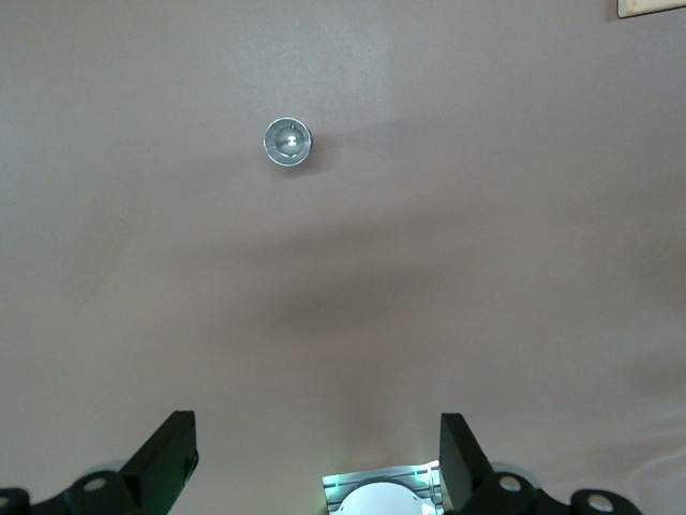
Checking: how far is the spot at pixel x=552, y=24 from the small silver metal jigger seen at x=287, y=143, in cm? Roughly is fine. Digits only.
35
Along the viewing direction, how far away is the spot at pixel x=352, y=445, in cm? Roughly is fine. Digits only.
68
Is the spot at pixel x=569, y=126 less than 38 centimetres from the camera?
No
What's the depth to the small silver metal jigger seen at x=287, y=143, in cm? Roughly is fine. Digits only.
50
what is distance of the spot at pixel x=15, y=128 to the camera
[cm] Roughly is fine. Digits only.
52
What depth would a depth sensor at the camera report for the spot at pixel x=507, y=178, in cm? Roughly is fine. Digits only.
55
